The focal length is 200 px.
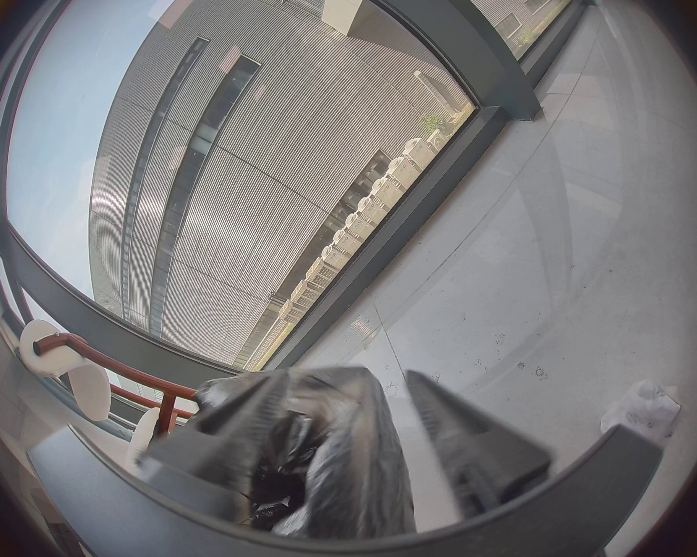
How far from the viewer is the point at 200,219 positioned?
48.9 centimetres

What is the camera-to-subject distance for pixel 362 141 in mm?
470

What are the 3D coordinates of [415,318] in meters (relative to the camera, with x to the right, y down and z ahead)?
(0.145, 0.087, 0.414)

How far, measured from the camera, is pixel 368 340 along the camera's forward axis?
496mm

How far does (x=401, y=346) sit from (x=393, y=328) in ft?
0.179

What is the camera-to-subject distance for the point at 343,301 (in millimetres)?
606

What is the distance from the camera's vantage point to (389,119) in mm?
443

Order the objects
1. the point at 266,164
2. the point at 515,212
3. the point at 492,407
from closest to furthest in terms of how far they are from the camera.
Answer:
the point at 492,407
the point at 515,212
the point at 266,164

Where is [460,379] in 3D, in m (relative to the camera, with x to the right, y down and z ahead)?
(0.184, 0.168, 0.280)

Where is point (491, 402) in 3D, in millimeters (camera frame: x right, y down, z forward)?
(210, 184, 224)

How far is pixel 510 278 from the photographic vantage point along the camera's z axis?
0.282 m

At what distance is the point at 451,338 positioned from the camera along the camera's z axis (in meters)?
0.327

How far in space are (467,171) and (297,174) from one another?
470 millimetres

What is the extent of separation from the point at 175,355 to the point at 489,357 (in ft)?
3.428

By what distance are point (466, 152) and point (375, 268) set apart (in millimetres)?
414

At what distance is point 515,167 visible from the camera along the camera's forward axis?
335mm

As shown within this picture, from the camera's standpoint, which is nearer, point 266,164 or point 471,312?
point 471,312

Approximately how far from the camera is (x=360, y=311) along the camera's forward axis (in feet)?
1.879

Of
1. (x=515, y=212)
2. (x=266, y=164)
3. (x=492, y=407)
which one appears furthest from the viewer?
(x=266, y=164)

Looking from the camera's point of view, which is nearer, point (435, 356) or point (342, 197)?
point (435, 356)

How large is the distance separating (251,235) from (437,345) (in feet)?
1.858

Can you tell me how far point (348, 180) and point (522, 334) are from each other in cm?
53.8

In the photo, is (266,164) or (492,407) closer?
(492,407)
